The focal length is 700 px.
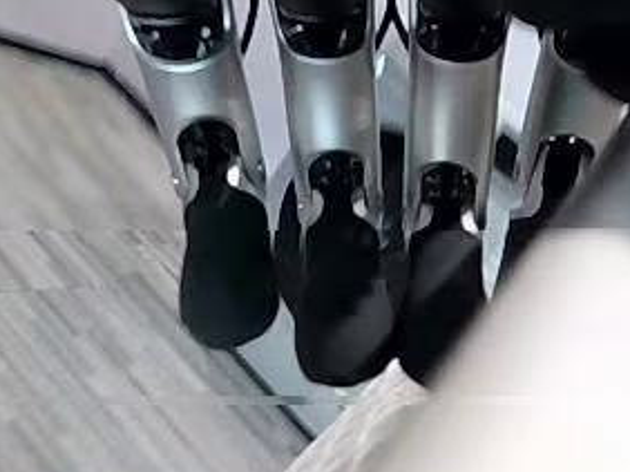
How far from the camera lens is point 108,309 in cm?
139.1

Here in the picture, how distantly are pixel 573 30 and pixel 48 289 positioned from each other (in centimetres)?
138.3

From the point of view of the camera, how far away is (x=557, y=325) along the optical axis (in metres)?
0.070

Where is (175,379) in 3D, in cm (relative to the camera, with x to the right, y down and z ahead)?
(-25.8, 27.0, 133.6)

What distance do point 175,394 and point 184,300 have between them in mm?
1239

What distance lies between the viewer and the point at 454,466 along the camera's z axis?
6.0 centimetres

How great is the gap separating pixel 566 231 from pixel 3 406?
3.864 feet

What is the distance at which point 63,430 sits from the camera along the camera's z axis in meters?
1.130

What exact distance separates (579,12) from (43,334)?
1.305 metres

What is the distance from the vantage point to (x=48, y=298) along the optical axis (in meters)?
1.330

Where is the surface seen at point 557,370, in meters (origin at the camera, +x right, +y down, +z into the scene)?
(0.024, 0.013, 0.066)

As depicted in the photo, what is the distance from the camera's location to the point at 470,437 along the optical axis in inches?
2.43

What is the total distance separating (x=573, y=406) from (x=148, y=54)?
83mm

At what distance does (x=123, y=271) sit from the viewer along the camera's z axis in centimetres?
150.6

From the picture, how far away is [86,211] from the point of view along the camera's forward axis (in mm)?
1605

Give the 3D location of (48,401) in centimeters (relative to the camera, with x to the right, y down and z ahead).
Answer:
(-41.8, 26.5, 115.7)

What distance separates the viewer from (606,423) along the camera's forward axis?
62 mm
